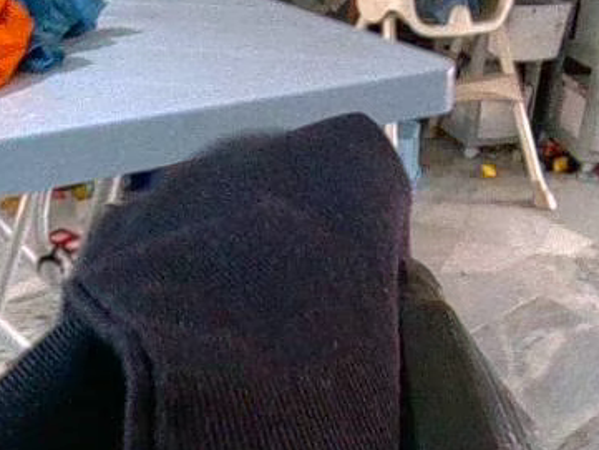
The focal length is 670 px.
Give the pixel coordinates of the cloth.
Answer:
[251, 366]

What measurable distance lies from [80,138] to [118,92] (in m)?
0.072

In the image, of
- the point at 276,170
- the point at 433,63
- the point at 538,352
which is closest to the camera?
the point at 276,170

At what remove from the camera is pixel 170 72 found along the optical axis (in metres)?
0.582

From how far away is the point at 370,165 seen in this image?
0.091 m

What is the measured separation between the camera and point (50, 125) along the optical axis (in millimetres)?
464

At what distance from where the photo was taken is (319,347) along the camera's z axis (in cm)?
6.2

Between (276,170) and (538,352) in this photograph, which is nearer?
(276,170)

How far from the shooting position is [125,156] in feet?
1.619

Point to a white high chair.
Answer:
[457, 10]

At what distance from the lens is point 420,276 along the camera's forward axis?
89 millimetres

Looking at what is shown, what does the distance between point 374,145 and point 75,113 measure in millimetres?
431

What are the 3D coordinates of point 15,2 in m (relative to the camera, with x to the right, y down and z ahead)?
(-0.240, -0.187, 0.578)

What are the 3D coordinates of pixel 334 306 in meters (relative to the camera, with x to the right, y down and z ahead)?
(0.003, 0.008, 0.066)

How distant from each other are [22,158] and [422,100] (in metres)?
0.342

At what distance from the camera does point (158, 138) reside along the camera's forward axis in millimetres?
501

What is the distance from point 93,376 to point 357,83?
0.534 metres

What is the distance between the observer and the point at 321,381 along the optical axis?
2.37 inches

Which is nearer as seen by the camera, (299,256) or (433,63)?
(299,256)
